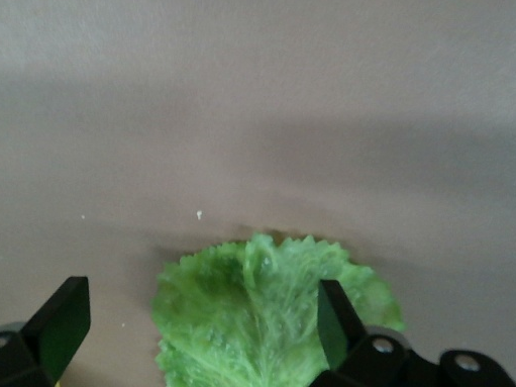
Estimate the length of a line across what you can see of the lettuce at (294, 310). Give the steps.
True span ≈ 11.2 cm
Opposite edges: (152, 310), (399, 310)
Span in pixels = 399 − 152 = 247 px
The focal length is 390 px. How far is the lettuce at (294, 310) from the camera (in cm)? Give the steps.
Distance = focal length × true span ÷ span in pixels = 390 × 11.2 ÷ 247 = 17.7 cm
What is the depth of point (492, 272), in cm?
17.9
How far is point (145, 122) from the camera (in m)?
0.19
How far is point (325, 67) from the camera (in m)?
0.17
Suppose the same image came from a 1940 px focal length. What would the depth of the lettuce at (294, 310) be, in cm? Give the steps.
Distance = focal length × true span ÷ span in pixels = 1940 × 11.2 ÷ 247 = 88.0 cm
